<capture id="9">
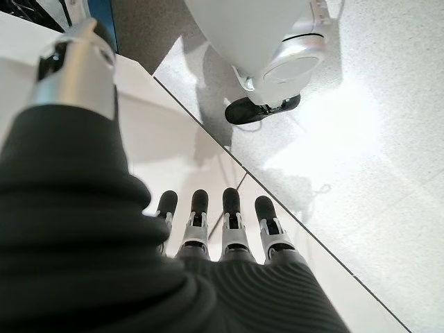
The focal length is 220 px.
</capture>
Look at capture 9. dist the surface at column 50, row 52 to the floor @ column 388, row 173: 62.1 centimetres
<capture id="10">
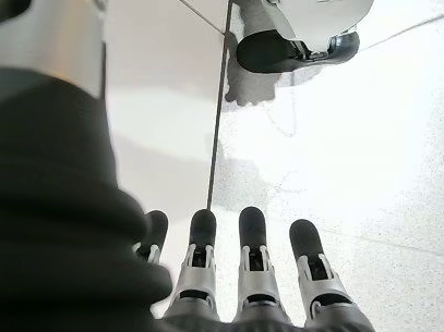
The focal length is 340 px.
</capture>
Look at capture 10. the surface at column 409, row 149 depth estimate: 51.5 centimetres
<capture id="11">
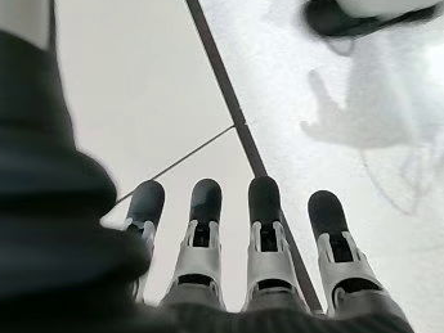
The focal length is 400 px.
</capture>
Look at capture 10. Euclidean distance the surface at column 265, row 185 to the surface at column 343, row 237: 14.5 centimetres
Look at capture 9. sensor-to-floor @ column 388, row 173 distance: 49.2 centimetres
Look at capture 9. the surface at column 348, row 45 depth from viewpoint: 47.2 centimetres
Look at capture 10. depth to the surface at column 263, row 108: 56.2 centimetres
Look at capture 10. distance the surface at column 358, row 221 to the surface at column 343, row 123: 15.6 centimetres
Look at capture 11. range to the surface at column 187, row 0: 53.5 centimetres
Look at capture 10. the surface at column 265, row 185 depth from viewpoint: 58.1 centimetres
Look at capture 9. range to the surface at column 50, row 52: 6.6 centimetres
